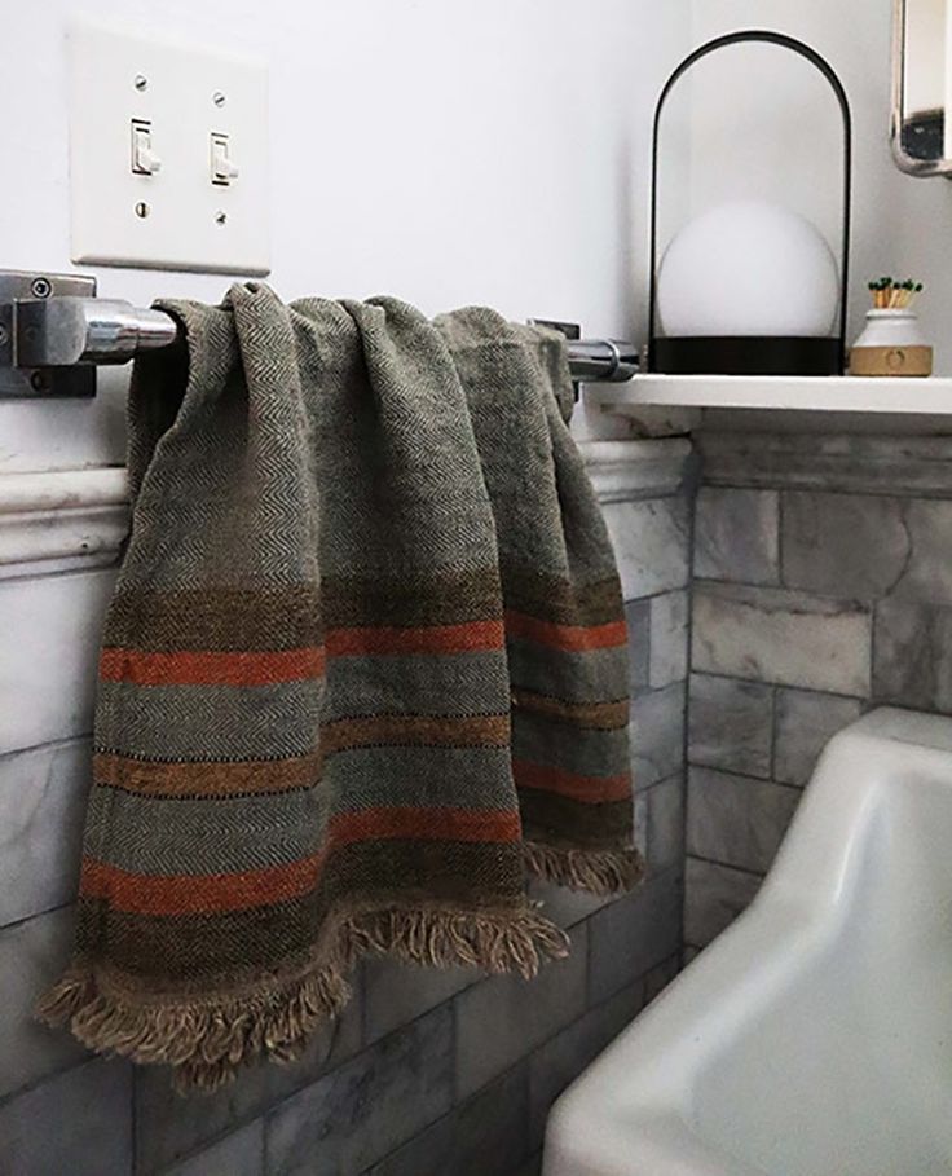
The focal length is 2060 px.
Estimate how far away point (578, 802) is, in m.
1.20
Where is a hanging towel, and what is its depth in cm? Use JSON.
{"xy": [344, 679], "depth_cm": 110.7}
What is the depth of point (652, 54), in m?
1.45
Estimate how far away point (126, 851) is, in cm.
101.1
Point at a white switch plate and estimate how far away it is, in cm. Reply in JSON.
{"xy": [180, 149], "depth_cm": 108.4}
